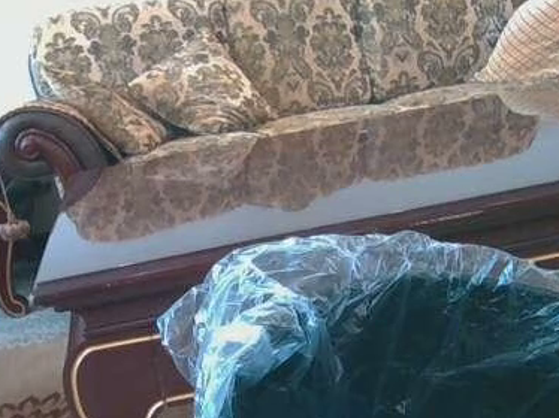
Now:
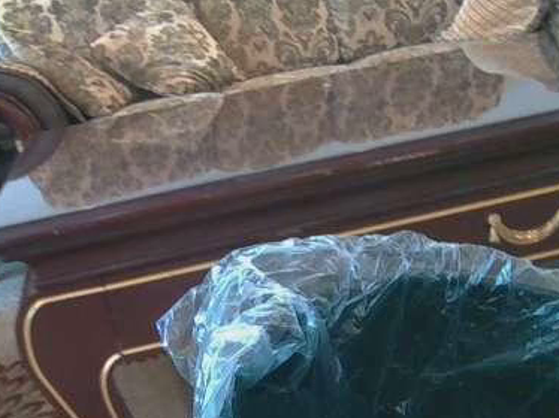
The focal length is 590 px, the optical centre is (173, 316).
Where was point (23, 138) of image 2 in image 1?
[61, 175]
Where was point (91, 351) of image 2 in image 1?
[136, 399]
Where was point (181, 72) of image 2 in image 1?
[216, 111]
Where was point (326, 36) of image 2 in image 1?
[359, 76]
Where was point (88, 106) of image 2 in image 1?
[126, 144]
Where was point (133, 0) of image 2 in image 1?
[170, 42]
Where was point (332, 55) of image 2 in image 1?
[365, 95]
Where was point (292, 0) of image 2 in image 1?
[325, 42]
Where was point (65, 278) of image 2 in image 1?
[113, 327]
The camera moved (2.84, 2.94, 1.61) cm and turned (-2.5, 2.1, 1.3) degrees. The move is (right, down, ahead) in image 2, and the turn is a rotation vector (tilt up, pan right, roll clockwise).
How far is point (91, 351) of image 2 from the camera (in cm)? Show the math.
Match in image 1: (136, 399)
Lens distortion: small
Corrected for the turn = (136, 399) rotated by (2.5, -2.1, -1.3) degrees = (116, 374)
Disparity in x = 116 - 91 = 25 px
Pixels from centre = 116 - 173 = -57 px
Depth = (focal length * move right - pixels from centre * move ahead) / disparity = (590 * 2.84 - (-57) * 1.61) / 25 = (1675.6 - (-91.77)) / 25 = 1767.37 / 25 = 70.7 cm
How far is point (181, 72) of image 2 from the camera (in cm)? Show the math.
Match in image 1: (216, 111)
Lens distortion: small
Corrected for the turn = (216, 111) rotated by (2.5, -2.1, -1.3) degrees = (190, 81)
Disparity in x = 190 - 181 = 9 px, too small to triangulate
Depth by eye ~ 190.7 cm
